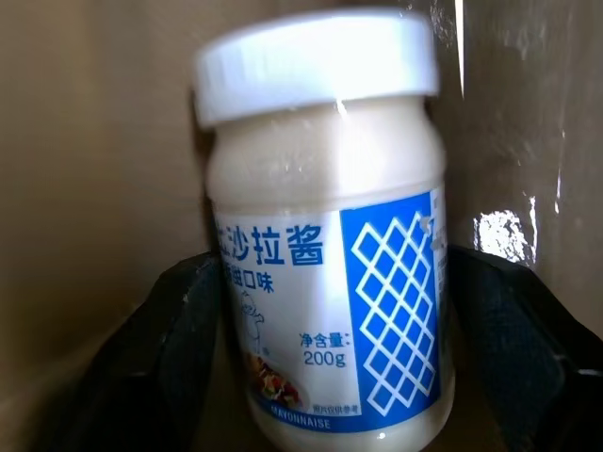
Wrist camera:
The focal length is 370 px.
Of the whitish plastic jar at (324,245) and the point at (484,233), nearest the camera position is the whitish plastic jar at (324,245).
